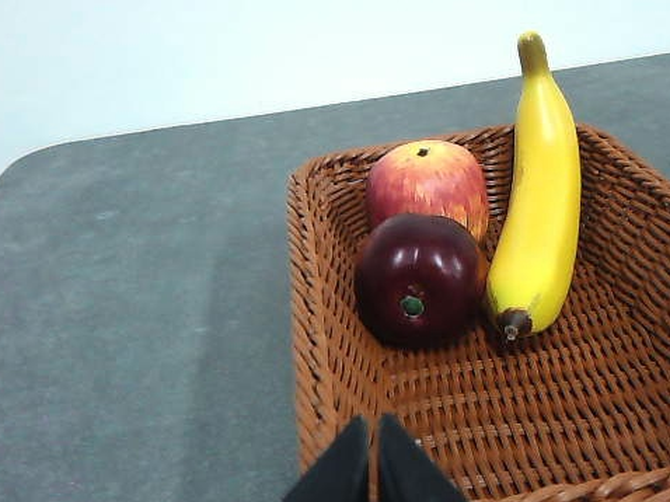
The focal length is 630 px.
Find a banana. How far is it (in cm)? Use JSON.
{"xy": [533, 265], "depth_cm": 29.8}
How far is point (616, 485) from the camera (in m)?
0.187
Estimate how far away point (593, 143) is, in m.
0.372
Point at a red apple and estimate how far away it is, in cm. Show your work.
Pixel: (426, 175)
Endpoints: (367, 178), (485, 195)
Size in the image = √((485 - 367)² + (195 - 178)²) = 119 px
Physical size ≈ 6.7 cm
Depth = focal length × physical size / size in the image = 630 × 6.7 / 119 = 35.5 cm
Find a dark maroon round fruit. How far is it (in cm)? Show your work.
Pixel: (421, 272)
Endpoints: (413, 346), (426, 215)
Size in the image = √((426 - 413)² + (346 - 215)²) = 132 px
Physical size ≈ 6.4 cm
Depth = focal length × physical size / size in the image = 630 × 6.4 / 132 = 30.5 cm
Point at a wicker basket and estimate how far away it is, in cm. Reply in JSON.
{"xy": [648, 419], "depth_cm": 26.9}
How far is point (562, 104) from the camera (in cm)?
38.0
